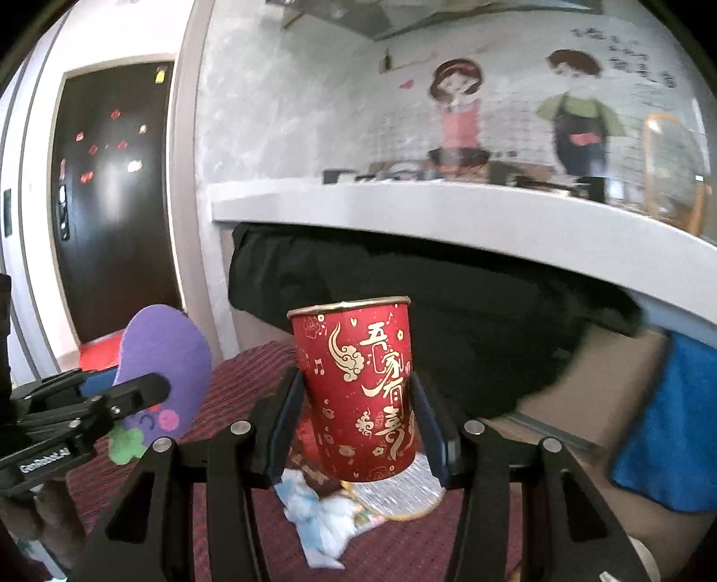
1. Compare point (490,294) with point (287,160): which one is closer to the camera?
point (490,294)
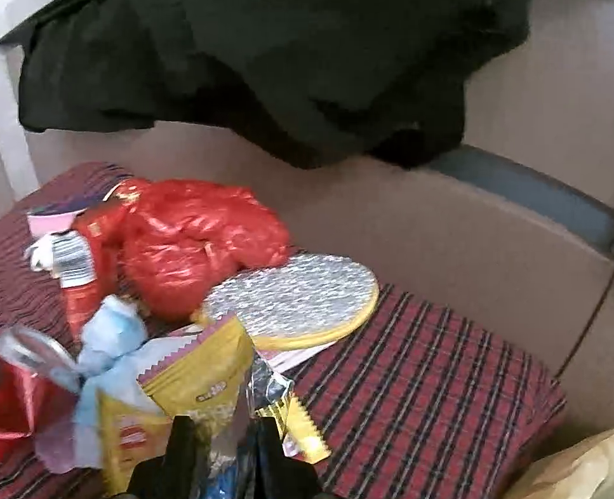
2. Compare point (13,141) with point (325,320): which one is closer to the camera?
point (325,320)
